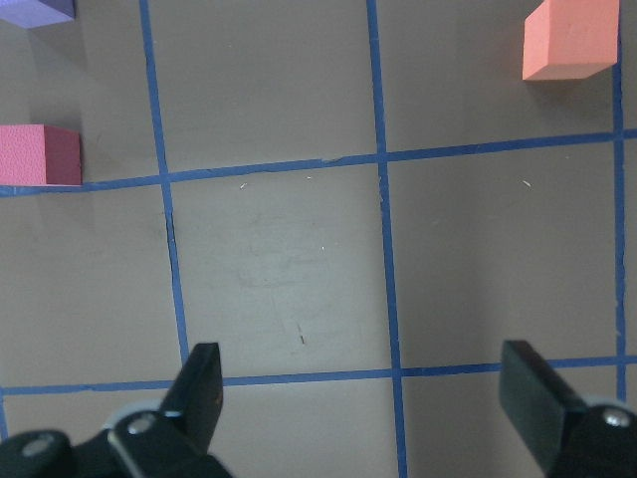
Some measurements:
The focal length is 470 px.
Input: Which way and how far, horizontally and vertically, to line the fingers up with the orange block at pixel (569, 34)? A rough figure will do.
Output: 20cm to the right and 16cm up
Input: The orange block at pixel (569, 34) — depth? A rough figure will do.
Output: about 41cm
